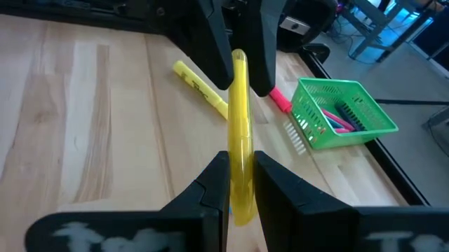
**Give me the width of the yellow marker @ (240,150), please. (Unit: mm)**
11 millimetres

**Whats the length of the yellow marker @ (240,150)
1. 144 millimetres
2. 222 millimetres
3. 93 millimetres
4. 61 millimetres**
3

